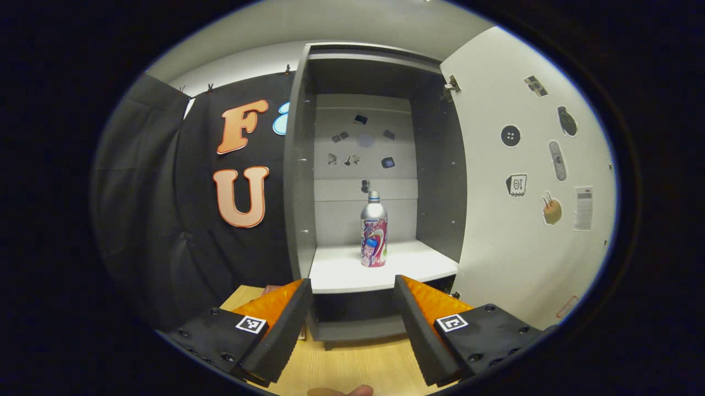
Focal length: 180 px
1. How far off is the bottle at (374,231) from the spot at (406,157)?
36.4 centimetres
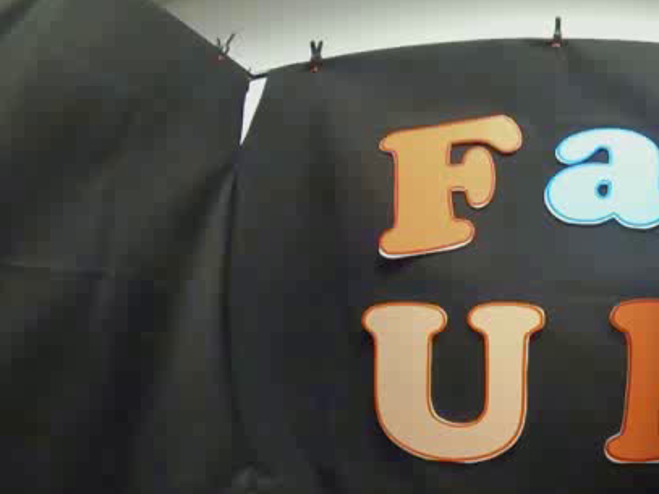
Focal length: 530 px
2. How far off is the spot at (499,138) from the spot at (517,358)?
50.1 centimetres
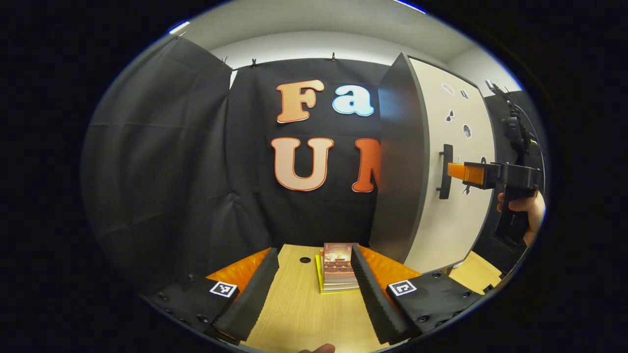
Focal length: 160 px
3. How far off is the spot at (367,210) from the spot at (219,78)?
126.3 centimetres
